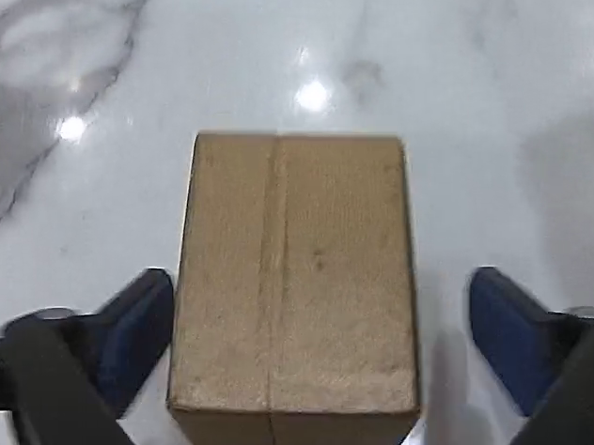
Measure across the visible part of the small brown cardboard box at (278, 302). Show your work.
Real size ≈ 4.0 cm
Opposite edges: (176, 300), (415, 306)
Apparent size = √((415 − 176)² + (306 − 300)²) = 239 px
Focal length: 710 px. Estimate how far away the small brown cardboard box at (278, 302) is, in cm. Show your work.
Distance = focal length × real size / apparent size = 710 × 4.0 / 239 = 11.9 cm
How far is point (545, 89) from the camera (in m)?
0.223
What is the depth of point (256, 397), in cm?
10.2
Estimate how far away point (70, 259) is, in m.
0.182
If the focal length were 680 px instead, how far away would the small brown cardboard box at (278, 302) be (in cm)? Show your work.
Distance = focal length × real size / apparent size = 680 × 4.0 / 239 = 11.4 cm
